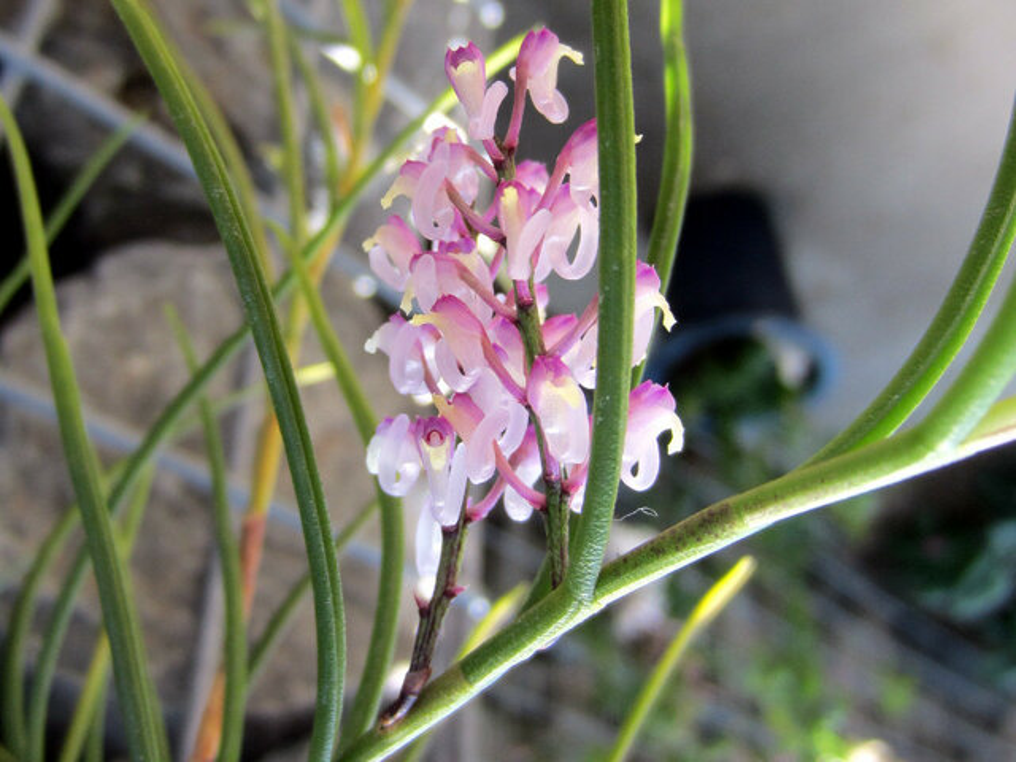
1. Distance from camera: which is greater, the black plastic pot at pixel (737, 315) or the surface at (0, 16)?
The black plastic pot at pixel (737, 315) is the farther one.
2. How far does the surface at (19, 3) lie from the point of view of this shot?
About 33.0 centimetres.
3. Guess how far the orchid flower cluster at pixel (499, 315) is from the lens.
12.6 centimetres or so.
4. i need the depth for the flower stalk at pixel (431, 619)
12.2 centimetres, roughly.
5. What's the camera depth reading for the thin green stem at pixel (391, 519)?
Approximately 13.3 centimetres.
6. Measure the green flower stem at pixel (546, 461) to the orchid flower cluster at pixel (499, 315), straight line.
About 1.5 centimetres apart.
